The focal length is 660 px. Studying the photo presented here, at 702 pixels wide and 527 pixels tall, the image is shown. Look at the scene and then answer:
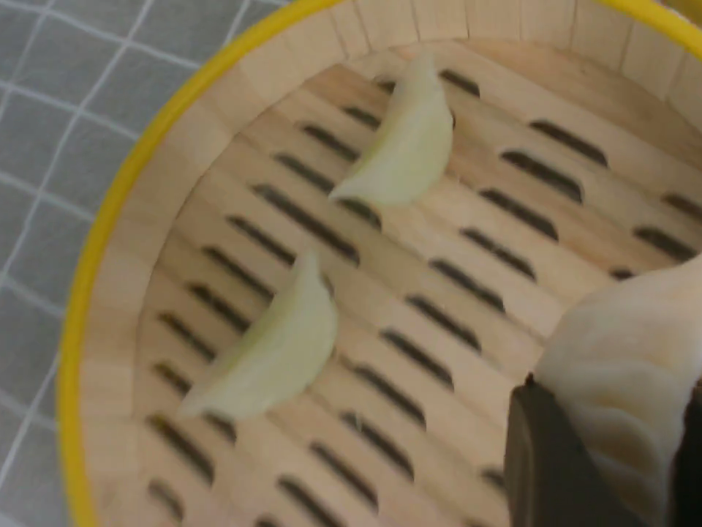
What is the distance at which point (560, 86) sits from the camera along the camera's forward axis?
0.819 feet

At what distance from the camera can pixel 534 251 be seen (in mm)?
235

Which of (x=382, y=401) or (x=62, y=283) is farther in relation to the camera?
(x=62, y=283)

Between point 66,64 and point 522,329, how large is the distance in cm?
23.5

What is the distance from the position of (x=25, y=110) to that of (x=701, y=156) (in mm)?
281

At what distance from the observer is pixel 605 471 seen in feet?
0.391

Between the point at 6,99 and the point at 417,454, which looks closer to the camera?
the point at 417,454

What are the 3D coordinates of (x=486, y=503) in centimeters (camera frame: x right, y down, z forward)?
(4.3, 7.7, 21.4)

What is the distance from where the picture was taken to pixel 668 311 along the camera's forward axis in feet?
0.408

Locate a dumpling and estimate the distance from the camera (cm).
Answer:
(642, 344), 12.3 cm

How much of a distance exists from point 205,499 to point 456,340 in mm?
106

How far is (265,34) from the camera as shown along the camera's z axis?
0.830 feet

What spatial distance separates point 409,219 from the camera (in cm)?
24.7

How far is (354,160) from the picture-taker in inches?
10.21

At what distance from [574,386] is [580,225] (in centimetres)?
12.2

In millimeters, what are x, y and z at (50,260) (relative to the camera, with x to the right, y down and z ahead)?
(-131, -1, 286)

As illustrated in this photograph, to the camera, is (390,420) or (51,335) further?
(51,335)

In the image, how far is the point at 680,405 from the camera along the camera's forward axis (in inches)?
4.46
